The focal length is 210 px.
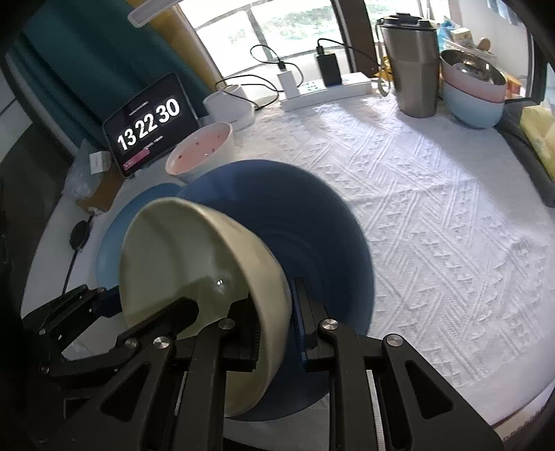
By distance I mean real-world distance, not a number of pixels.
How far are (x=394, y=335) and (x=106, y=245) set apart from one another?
382mm

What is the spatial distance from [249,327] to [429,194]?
0.217m

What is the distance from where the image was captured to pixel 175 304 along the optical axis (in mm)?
103

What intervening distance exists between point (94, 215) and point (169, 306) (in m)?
0.577

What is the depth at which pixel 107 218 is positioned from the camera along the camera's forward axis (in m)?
0.403

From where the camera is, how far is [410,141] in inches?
9.05

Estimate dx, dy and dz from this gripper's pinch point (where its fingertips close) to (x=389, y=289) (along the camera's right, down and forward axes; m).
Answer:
(0.095, 0.017, 0.026)

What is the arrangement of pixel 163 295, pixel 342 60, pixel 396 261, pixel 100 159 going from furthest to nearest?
pixel 342 60 > pixel 100 159 > pixel 396 261 > pixel 163 295

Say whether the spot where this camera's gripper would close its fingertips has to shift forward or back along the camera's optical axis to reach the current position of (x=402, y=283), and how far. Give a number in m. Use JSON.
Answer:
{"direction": "forward", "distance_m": 0.023}

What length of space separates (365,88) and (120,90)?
1.874ft

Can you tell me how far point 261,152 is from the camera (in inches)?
12.48

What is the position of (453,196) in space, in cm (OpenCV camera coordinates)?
(19.2, -3.2, 16.9)

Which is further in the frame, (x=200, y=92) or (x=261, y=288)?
(x=200, y=92)

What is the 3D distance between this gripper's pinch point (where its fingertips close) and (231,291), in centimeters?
3.9

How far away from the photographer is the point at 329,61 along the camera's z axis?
28.8 cm

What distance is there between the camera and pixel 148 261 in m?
0.126

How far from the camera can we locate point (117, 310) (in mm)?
113

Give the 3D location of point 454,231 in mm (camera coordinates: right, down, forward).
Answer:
(173, 5, 152)

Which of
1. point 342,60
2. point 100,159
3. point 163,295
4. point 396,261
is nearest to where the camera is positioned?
point 163,295

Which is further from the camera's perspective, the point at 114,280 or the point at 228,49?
the point at 228,49

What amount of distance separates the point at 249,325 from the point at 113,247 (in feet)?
1.054

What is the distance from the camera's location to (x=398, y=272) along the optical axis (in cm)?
15.9

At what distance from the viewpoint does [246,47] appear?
1.381m

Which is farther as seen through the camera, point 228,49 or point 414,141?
point 228,49

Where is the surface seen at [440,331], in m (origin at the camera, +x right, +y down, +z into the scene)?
(0.133, 0.084, 0.118)

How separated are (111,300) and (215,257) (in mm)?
86

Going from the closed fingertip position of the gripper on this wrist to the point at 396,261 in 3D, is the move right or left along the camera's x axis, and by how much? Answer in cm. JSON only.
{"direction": "right", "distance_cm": 10.6}
